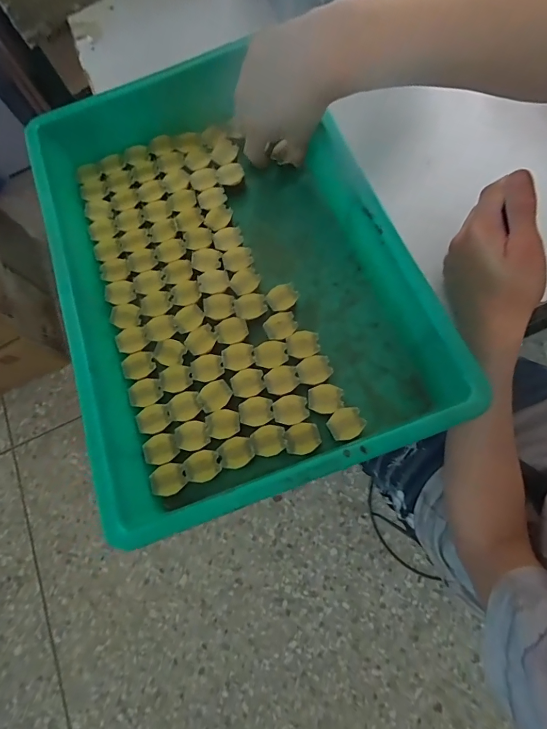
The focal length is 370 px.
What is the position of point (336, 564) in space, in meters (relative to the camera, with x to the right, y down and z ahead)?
(0.168, 0.532, 0.973)

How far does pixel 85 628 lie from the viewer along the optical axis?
38.77 inches

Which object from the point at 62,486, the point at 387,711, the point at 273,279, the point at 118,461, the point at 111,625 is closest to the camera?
the point at 118,461

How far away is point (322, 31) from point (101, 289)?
28.7cm

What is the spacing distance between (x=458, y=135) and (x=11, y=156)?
5.235 ft

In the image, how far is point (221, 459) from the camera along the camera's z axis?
0.316m

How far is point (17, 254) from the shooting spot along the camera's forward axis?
1136mm

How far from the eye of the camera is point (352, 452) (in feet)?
0.826

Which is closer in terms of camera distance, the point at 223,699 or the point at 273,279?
the point at 273,279

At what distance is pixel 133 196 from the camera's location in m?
0.409

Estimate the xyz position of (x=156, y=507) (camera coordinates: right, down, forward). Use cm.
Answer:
(-9.5, 11.6, 29.8)

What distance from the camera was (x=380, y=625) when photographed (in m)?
0.928

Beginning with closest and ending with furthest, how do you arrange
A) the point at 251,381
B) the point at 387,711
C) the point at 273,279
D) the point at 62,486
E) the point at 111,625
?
the point at 251,381, the point at 273,279, the point at 387,711, the point at 111,625, the point at 62,486

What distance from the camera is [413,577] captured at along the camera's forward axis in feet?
3.107

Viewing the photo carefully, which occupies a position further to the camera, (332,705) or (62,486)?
(62,486)

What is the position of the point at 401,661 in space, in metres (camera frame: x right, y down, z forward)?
(0.317, 0.738, 0.910)

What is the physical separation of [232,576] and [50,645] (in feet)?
1.771

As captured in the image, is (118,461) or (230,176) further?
(230,176)

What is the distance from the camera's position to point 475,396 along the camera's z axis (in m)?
0.253

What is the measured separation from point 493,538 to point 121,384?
375 mm

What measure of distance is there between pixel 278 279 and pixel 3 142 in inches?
59.29

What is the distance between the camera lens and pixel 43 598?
1019 millimetres

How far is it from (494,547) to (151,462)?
32.4cm
